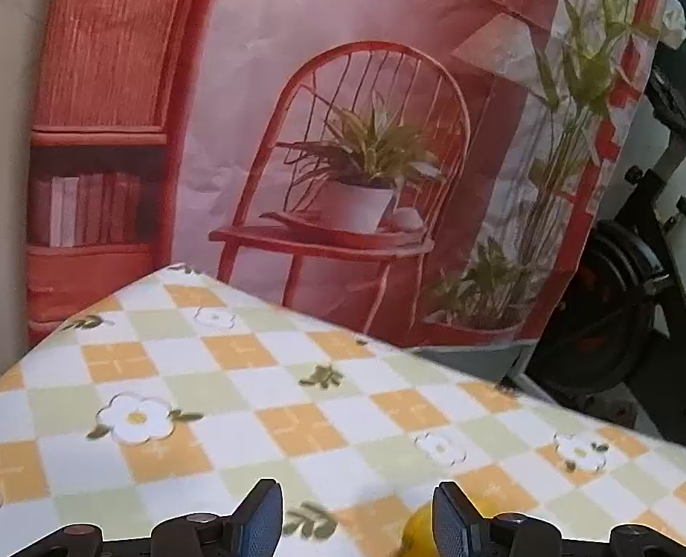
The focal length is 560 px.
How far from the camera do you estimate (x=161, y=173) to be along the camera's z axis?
743mm

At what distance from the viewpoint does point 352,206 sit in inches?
37.27

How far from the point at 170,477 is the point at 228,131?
56.0 centimetres

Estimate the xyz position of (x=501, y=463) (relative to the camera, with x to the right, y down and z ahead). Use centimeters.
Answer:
(13.2, 15.0, 42.8)

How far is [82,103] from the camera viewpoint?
2.096 feet

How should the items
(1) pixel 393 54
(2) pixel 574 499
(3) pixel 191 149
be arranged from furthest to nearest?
(1) pixel 393 54, (3) pixel 191 149, (2) pixel 574 499

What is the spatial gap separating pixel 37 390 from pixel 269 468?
0.603 feet

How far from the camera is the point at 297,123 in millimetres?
824

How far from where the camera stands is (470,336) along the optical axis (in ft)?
4.193

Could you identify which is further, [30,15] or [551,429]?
[30,15]

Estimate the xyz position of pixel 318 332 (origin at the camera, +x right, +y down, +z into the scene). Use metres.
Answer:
(-0.025, 0.054, 0.557)

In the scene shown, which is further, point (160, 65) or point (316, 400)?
point (160, 65)

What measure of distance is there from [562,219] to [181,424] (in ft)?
3.651

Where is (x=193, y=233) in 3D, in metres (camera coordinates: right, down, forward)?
(-0.222, -0.071, 0.813)

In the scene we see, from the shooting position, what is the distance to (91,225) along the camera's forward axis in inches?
28.20

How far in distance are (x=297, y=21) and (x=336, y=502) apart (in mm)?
657

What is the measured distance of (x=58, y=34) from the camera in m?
0.583

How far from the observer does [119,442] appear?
339 millimetres

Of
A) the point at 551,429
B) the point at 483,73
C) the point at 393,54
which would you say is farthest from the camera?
the point at 483,73

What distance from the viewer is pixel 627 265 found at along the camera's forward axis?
130.4cm

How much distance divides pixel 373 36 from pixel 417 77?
11.5 centimetres

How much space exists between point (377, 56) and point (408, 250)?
38.1 centimetres

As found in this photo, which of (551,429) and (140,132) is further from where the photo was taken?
(140,132)
